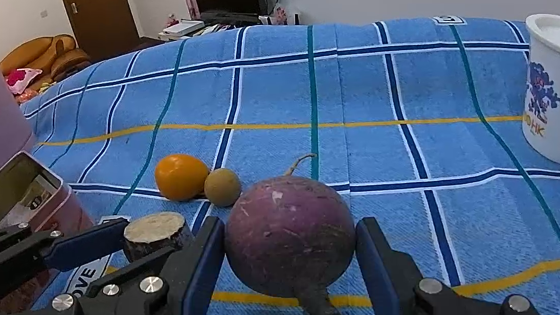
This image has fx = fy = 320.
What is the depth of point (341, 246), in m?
0.10
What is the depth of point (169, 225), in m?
0.16
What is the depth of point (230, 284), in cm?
16.2
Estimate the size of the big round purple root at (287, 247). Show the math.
Physical span ≈ 4.6 cm
Edge pixels: (225, 237), (351, 258)
Apparent span = sqrt((351 - 225)^2 + (258 - 237)^2) = 128 px
